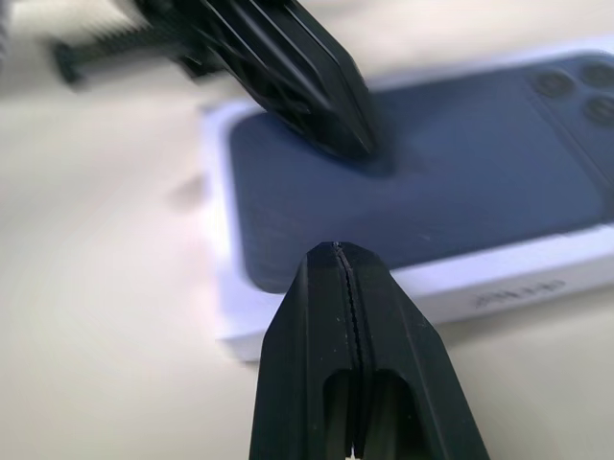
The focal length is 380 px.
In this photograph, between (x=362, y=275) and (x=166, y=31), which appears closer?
(x=362, y=275)

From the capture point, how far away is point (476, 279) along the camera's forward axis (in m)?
0.100

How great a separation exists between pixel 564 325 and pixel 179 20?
0.154 metres

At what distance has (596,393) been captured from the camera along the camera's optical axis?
4.09 inches

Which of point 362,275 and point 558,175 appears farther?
point 558,175

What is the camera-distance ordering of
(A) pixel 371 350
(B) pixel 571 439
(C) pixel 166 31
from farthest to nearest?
1. (C) pixel 166 31
2. (B) pixel 571 439
3. (A) pixel 371 350

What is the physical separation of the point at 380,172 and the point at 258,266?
4.8cm

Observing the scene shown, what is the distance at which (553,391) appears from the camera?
0.343 feet

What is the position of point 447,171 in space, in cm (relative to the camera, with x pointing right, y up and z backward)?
(4.5, 1.8, -11.7)

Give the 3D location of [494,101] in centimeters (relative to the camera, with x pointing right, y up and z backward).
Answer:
(6.7, 4.5, -13.3)

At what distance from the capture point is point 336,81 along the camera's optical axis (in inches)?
4.39

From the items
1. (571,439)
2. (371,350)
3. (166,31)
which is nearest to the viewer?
(371,350)

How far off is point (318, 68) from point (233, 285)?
0.218ft

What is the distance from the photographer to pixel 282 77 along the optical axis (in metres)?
0.113

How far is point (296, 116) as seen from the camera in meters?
0.119

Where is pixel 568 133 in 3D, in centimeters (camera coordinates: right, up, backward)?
(8.7, 3.1, -12.3)

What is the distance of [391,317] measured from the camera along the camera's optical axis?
6.7 centimetres

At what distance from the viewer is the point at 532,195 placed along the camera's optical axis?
0.111m

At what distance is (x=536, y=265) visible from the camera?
0.101 m

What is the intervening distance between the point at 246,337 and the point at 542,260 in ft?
0.267

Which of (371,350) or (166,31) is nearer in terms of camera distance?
(371,350)

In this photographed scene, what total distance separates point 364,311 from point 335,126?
6.4 centimetres
